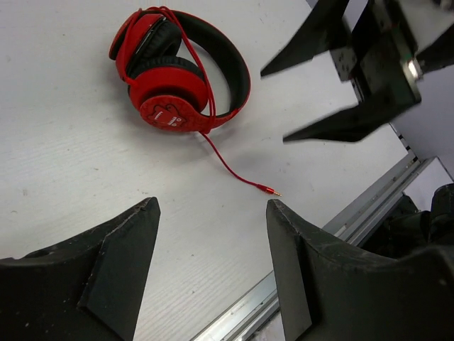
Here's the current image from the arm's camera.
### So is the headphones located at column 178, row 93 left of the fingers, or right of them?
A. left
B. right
A

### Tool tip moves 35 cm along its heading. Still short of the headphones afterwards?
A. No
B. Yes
A

